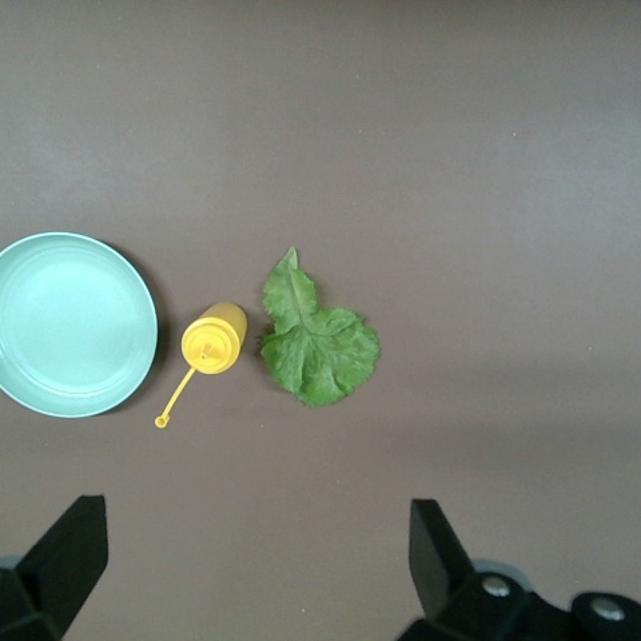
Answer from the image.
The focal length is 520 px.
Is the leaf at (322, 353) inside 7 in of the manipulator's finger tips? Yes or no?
no

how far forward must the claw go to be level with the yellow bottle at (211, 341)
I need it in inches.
roughly 9.9 in

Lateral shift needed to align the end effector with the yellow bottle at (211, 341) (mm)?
55 mm left

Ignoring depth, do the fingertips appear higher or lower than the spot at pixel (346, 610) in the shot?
higher

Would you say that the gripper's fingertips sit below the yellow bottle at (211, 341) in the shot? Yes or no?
yes

